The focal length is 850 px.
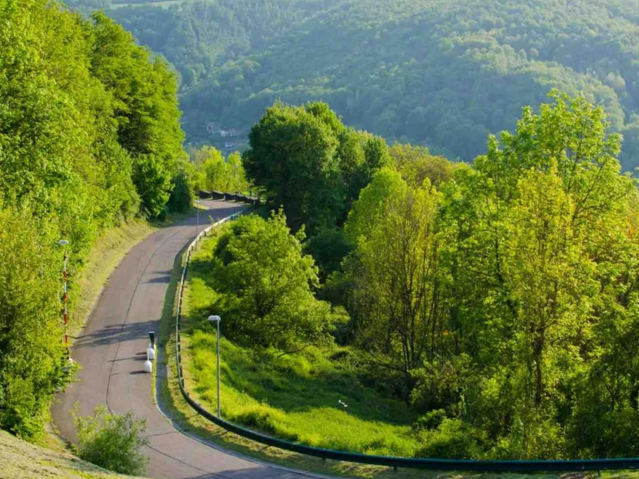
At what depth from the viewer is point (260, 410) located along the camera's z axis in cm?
3203

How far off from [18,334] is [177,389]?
9.04 m

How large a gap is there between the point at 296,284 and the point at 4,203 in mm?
15842

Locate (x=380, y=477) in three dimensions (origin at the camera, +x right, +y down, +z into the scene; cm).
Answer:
(187, 727, 2566)

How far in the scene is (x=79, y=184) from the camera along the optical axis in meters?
46.2

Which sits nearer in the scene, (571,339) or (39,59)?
(571,339)

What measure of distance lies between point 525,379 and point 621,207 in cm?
1053

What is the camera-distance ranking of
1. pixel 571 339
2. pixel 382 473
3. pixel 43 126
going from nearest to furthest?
pixel 382 473 → pixel 571 339 → pixel 43 126

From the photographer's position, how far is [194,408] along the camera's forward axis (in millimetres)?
33309

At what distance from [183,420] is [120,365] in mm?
7455

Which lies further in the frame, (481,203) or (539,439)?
(481,203)

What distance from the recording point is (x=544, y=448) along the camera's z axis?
1023 inches

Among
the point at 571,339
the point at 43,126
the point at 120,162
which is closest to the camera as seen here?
the point at 571,339

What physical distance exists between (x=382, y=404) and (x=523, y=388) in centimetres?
1385

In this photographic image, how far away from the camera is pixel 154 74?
80753 millimetres

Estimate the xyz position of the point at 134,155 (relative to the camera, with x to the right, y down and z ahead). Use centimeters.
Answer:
(-1632, -744, 7536)

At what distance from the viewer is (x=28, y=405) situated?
2756cm

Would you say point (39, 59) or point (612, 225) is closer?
point (612, 225)

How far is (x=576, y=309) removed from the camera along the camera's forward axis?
1139 inches

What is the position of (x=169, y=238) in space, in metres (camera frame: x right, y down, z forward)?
(-12.39, -0.09, 70.63)

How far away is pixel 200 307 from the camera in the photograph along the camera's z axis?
160ft

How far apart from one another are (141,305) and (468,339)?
68.6 feet

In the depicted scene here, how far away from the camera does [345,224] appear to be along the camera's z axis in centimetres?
7361
